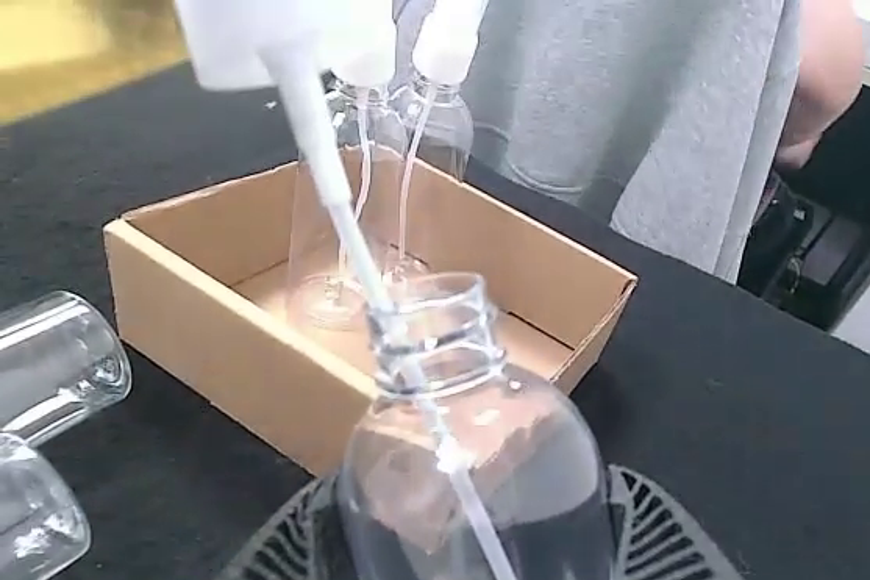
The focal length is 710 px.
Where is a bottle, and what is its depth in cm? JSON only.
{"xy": [470, 452], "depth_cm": 11.4}
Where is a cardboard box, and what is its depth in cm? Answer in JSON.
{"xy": [224, 332], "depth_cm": 23.8}
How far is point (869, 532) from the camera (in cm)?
29.2
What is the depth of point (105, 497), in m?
0.221
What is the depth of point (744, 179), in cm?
61.0
